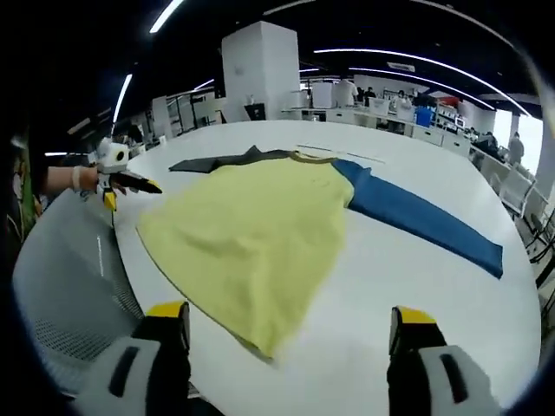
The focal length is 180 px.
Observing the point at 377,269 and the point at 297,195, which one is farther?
the point at 297,195

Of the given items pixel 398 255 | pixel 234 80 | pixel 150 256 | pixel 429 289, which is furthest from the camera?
pixel 234 80

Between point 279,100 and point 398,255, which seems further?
point 279,100

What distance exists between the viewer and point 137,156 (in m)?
1.105

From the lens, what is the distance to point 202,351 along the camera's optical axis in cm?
12.5

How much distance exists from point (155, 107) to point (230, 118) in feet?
11.669

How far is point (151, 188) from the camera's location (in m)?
0.356

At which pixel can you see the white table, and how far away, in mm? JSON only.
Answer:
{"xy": [390, 276], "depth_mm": 172}

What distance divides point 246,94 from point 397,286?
134.84 inches

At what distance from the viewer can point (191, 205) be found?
1.056ft

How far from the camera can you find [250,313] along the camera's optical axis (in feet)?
0.515

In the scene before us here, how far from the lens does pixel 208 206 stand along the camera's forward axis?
311mm

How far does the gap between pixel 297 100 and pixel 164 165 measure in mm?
2425

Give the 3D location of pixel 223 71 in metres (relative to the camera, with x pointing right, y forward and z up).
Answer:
(-1.253, 2.538, 2.932)

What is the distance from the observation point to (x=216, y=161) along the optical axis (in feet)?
1.477

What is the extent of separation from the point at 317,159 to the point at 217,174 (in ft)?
0.817

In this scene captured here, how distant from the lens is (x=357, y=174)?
0.343 m

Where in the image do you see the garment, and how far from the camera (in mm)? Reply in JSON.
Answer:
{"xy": [252, 230], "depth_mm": 252}

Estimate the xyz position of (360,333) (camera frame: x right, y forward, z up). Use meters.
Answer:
(0.066, 0.131, -0.101)
